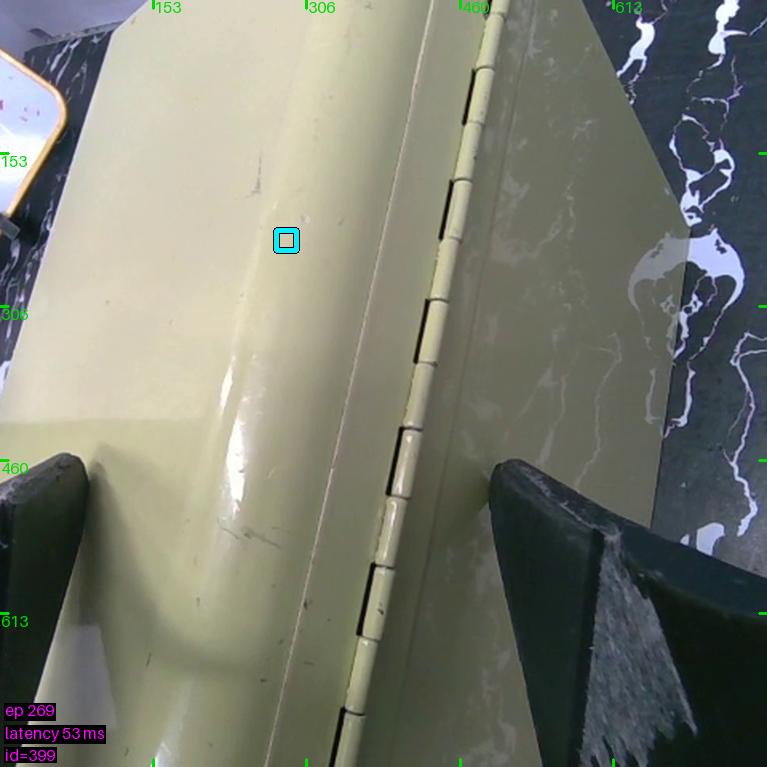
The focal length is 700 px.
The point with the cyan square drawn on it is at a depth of 5 in.
